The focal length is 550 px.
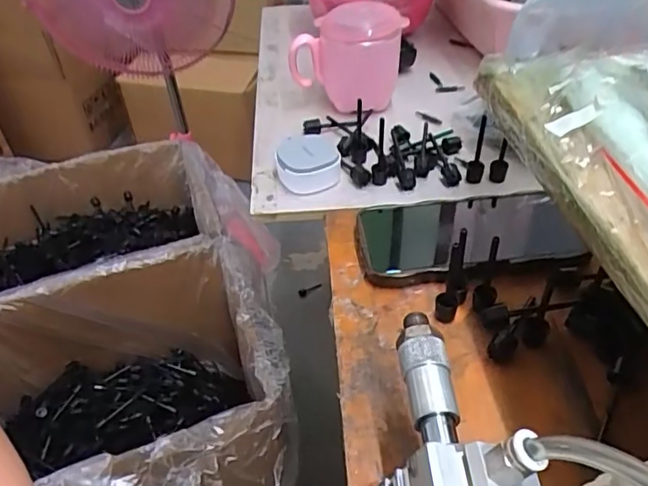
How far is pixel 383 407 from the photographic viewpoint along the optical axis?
0.328m

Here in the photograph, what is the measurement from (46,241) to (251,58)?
657mm

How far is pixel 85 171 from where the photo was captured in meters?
1.039

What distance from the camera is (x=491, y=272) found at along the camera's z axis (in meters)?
0.389

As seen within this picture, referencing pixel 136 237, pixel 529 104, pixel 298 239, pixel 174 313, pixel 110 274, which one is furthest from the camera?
pixel 298 239

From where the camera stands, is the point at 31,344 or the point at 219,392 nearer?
the point at 31,344

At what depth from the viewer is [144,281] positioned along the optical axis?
0.824 metres

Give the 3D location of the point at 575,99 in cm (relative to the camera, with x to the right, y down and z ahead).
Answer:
(13.3, -7.6, 28.9)

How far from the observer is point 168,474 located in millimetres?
587

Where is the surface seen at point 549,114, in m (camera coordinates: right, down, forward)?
(0.121, -0.069, 0.294)

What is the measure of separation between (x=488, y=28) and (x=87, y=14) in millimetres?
667

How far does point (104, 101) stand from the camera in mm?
1833

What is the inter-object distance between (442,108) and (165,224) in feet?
2.153

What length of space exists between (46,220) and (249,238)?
39.9cm

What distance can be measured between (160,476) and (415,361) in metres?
0.437

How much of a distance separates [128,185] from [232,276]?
456mm

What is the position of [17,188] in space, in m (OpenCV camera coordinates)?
(-0.578, -0.103, 1.035)

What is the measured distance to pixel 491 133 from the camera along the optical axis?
0.506 meters

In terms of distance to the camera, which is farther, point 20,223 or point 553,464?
point 20,223

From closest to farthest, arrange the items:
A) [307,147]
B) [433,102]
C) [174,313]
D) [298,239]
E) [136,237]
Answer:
[307,147] → [433,102] → [174,313] → [136,237] → [298,239]

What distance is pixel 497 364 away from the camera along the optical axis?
342 millimetres

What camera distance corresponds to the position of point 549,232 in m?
0.568

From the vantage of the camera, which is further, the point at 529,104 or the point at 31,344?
the point at 31,344
